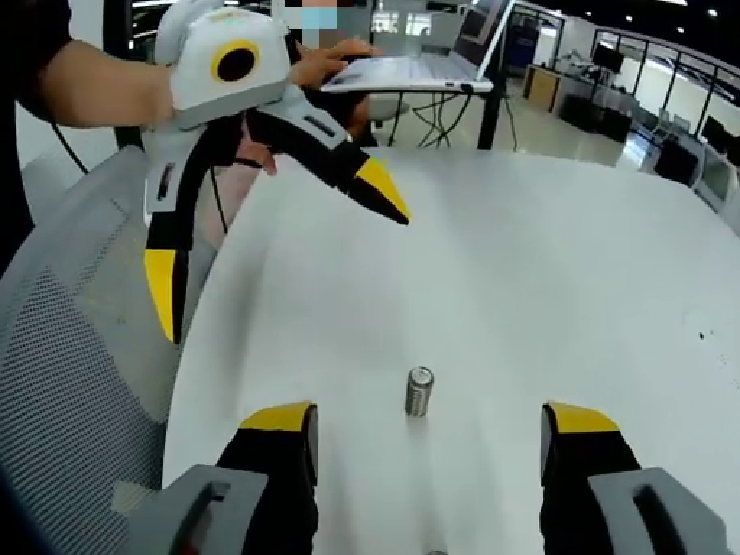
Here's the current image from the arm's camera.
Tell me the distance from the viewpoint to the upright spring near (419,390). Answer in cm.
roughly 18.0 centimetres
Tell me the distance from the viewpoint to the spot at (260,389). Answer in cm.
roughly 22.4 centimetres
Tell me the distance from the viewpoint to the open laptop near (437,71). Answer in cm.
roughly 45.0 centimetres
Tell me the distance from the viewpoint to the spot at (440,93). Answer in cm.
roughly 40.6 centimetres
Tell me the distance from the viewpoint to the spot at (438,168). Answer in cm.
roughly 49.4 centimetres
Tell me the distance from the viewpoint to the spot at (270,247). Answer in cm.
roughly 34.8 centimetres
